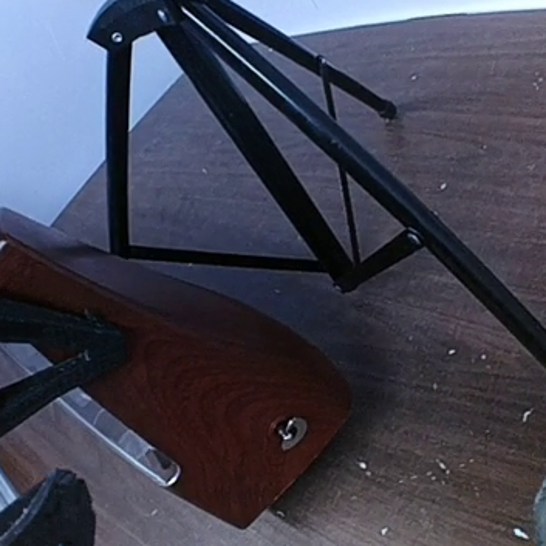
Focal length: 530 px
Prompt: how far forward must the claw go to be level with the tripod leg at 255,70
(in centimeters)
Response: Approximately 16.0 cm.

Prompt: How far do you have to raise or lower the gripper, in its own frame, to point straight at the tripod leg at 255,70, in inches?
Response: It's 2.4 in up in the gripper's frame.

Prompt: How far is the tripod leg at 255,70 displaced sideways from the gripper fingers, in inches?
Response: It's 0.9 in left.

